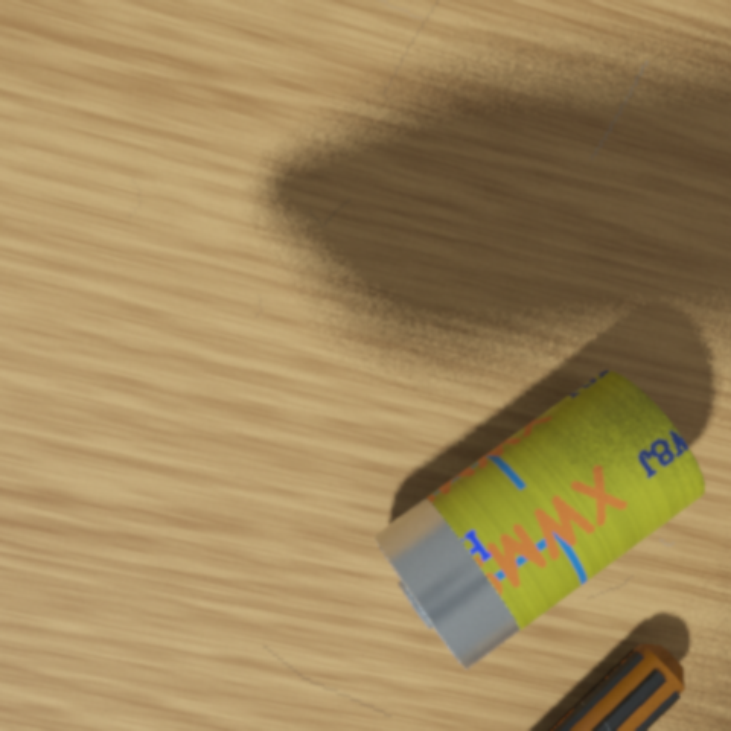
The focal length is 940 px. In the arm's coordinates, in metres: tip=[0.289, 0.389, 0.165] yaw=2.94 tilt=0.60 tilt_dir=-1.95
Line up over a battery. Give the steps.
Battery: pixel (541, 515)
Spot straight below the gripper: (316, 403)
Gap right in the image: about 0.041 m
Gap up in the image: about -0.020 m
Image right, in the arm's axes = (cos(yaw), sin(yaw)) = (cos(2.94), sin(2.94)) = (-0.980, 0.200)
Image up, in the arm's axes = (-sin(yaw), cos(yaw)) = (-0.200, -0.980)
Move = gap right * image right + gap up * image up = 0.041 * (-0.980, 0.200) + (-0.020) * (-0.200, -0.980) = (-0.036, 0.028) m
New position = tip + move = (0.289, 0.389) + (-0.036, 0.028) = (0.253, 0.417) m
Distance to move = sqrt((-0.036)^2 + 0.028^2) = 0.046 m
Lined up before moving (within 0.02 m)? 0.046 >= 0.02, so no
